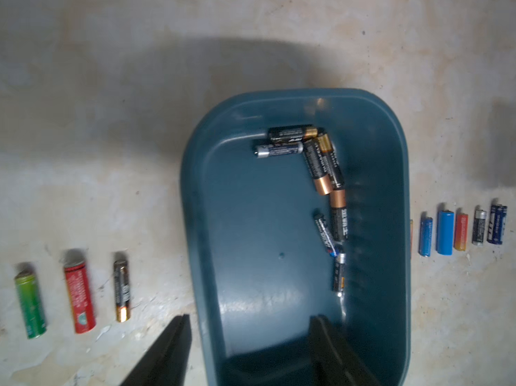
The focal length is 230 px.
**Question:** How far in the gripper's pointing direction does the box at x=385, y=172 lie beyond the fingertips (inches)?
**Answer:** 4.5 in ahead.

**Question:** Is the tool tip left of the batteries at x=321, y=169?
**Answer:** Yes.

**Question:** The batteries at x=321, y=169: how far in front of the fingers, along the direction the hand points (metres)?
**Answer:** 0.134 m more.

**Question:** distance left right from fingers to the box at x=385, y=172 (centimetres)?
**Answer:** For the box at x=385, y=172: 10.4 cm to the right.

